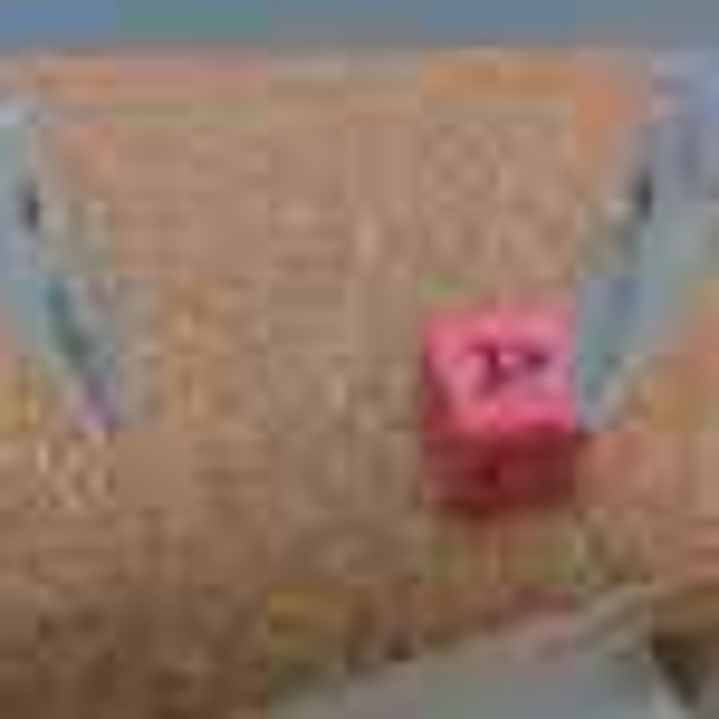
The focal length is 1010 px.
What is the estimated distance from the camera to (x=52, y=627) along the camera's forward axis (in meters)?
0.229

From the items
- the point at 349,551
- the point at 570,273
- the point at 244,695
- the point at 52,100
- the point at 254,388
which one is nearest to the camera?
the point at 244,695

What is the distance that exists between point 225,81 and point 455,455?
0.598ft

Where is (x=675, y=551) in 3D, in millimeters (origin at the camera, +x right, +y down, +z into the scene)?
(79, 48, 252)

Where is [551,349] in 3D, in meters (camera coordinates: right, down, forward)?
(0.047, -0.002, 0.244)

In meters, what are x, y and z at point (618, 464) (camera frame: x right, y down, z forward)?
(0.069, 0.028, 0.266)

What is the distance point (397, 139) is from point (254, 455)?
0.134 metres

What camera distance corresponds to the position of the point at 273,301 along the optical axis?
0.294 meters

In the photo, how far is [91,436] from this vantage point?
26.1cm

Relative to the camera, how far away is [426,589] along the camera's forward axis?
24.1 centimetres

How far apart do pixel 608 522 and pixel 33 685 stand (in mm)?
141

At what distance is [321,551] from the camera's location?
0.804 ft

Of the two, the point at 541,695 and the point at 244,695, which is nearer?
the point at 244,695

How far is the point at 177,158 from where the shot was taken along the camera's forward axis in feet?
1.077

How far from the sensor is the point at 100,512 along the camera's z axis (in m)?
0.247

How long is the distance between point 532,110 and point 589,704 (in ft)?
0.672

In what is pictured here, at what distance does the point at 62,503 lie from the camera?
0.248m

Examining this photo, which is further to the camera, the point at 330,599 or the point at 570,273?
the point at 570,273

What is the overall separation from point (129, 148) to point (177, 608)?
161mm

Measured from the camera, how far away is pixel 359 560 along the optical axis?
24.4 centimetres

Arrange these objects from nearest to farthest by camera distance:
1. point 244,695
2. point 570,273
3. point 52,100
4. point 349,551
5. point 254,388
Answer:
1. point 244,695
2. point 349,551
3. point 254,388
4. point 570,273
5. point 52,100

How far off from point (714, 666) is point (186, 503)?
0.684 ft

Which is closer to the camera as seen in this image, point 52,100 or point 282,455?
point 282,455
